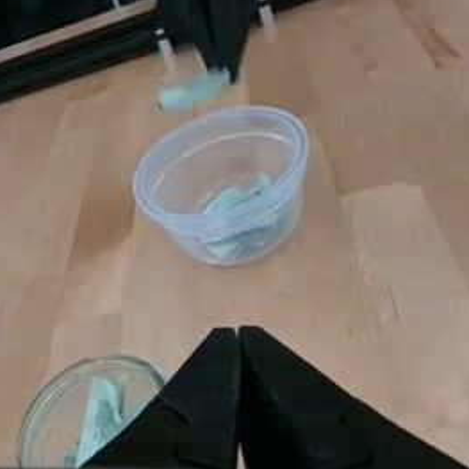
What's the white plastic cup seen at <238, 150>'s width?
9.6 cm.
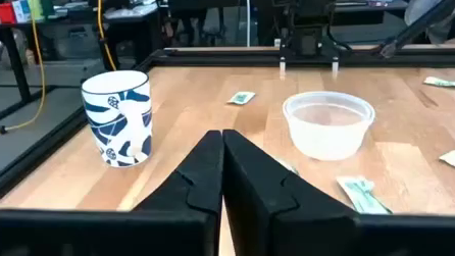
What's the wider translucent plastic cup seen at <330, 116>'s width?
8.7 cm.
